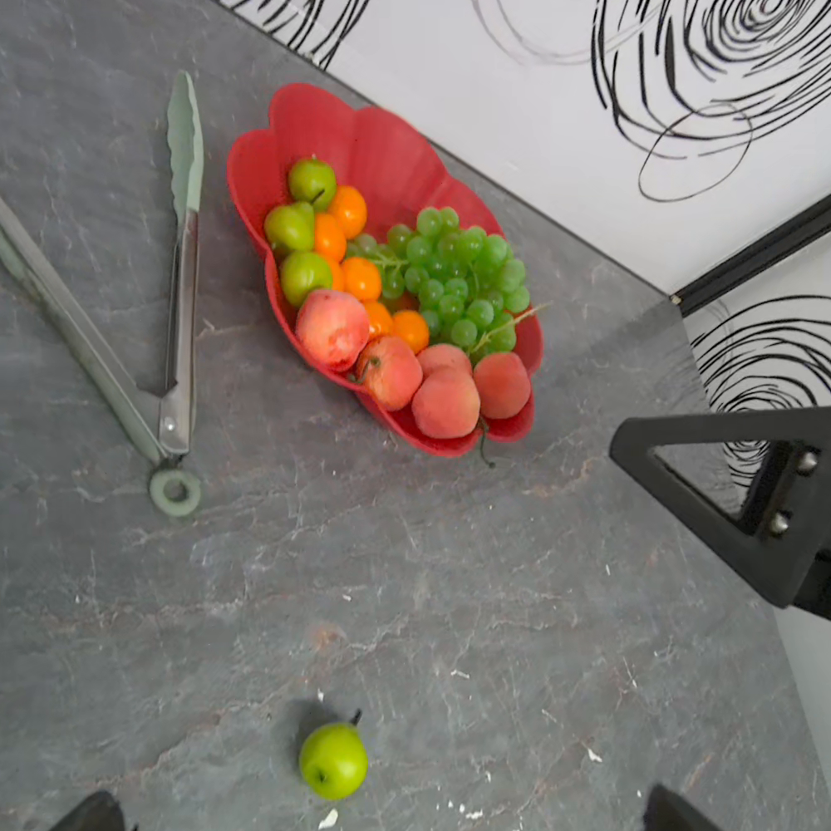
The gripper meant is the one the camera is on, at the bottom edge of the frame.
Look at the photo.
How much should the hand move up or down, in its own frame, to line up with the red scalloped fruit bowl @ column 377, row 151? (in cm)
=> up 11.6
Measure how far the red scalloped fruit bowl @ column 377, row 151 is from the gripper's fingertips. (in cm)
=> 43.0
